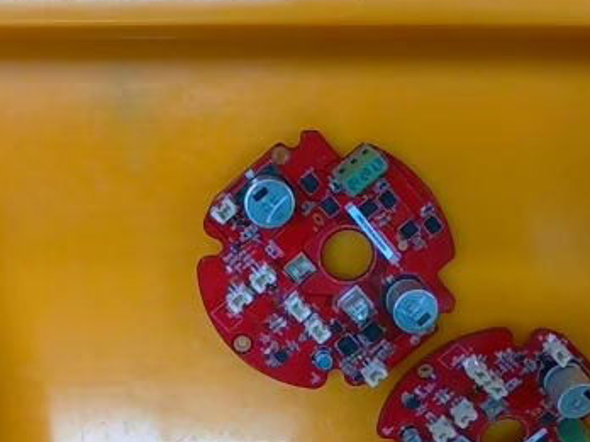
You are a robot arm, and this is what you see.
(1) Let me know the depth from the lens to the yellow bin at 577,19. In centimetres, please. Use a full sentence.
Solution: Relative to the camera, the yellow bin at 577,19 sits at a depth of 15.8 centimetres.
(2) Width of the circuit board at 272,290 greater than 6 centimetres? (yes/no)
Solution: yes
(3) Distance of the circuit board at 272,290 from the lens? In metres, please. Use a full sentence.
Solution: The z-distance from the camera to the circuit board at 272,290 is 0.242 metres.
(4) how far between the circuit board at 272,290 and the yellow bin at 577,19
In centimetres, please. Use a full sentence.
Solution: The segment joining the circuit board at 272,290 and the yellow bin at 577,19 has a length of 13.5 centimetres.
